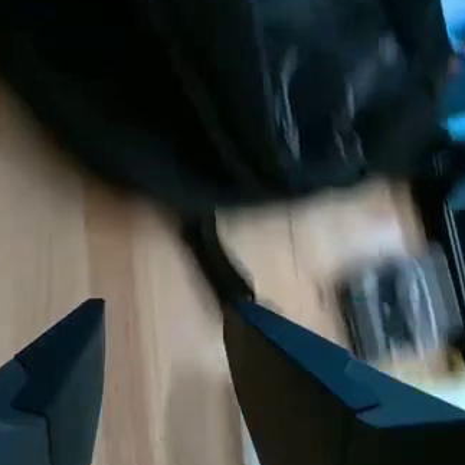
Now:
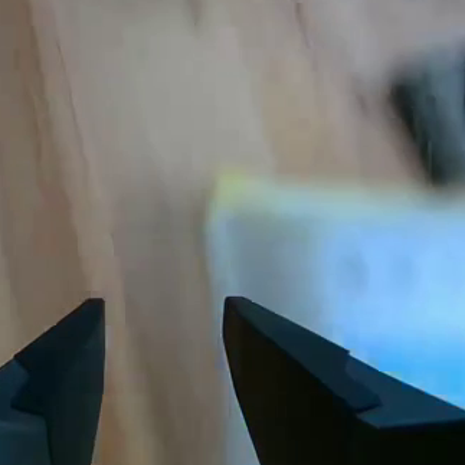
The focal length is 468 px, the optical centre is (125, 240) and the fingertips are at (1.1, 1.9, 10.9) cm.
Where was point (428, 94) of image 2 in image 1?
[359, 295]
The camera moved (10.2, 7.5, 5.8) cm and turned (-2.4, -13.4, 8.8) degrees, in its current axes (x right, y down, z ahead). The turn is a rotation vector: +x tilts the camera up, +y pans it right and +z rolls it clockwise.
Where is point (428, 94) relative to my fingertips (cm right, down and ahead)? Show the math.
In image 1: (359, 295)
Lens distortion: small
Without the rotation = (359, 295) rotated by (2.4, 13.4, -8.8) degrees = (521, 231)
Parallax in y = 231 − 94 = 137 px
Pixels from centre = 231 − 240 = -9 px
Depth = (focal length × move down − pixels from centre × move ahead) ÷ parallax = (468 × 7.5 − (-9) × 5.8) ÷ 137 = (3510 − (-52.2)) ÷ 137 = 3562.2 ÷ 137 = 26.0 cm
Right of the camera ≈ 17.0 cm
Down from the camera ≈ -8.2 cm
Offset = (right, down, depth) − fingertips = (17.0, -8.2, 26.0) − (1.1, 1.9, 10.9) = (15.9, -10.1, 15.1) cm
Between the fingers? no
